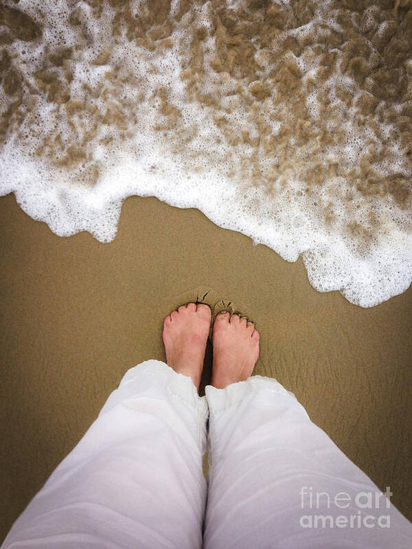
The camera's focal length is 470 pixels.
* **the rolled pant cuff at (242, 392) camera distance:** 93.0 cm.
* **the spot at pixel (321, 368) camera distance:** 112.9 cm.
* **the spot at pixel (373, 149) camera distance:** 119.2 cm.
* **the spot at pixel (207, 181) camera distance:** 117.6 cm.
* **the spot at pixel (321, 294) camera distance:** 115.7 cm.
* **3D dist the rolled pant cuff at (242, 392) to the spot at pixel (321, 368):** 28.6 cm.
